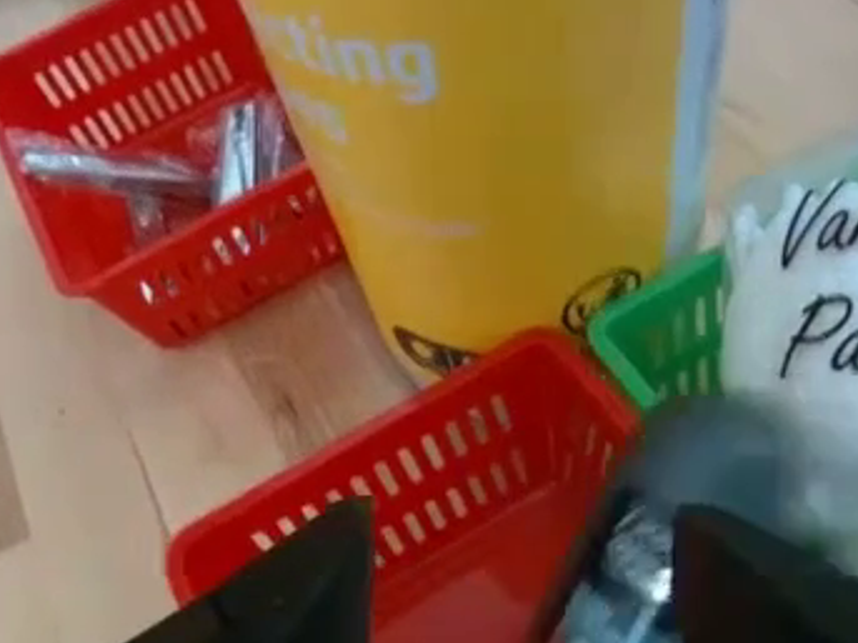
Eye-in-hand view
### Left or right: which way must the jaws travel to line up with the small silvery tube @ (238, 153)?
Left, that's it.

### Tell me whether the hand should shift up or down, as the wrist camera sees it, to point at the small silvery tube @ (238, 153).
Head up to aim at the small silvery tube @ (238, 153).

